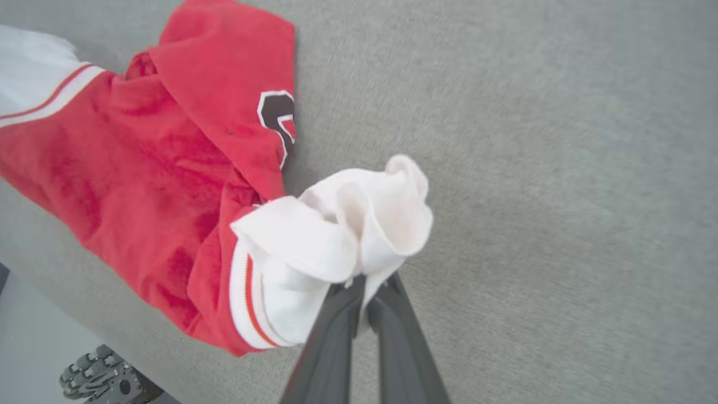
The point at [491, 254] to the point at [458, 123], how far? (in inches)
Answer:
3.5 in
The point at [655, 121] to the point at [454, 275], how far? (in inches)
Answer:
6.5 in
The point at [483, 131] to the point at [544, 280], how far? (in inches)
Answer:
4.0 in
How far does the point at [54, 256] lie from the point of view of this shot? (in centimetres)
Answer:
28.0 cm
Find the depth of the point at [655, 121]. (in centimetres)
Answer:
17.6 cm
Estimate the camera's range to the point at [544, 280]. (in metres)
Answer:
0.174 m
